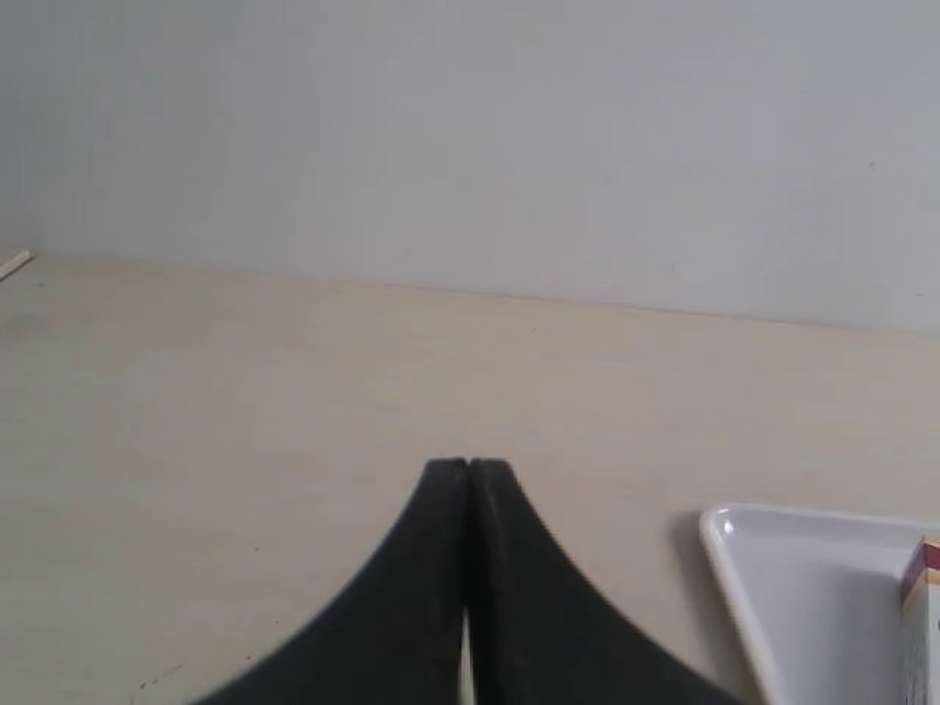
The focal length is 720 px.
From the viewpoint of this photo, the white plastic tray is 0.393 meters away.
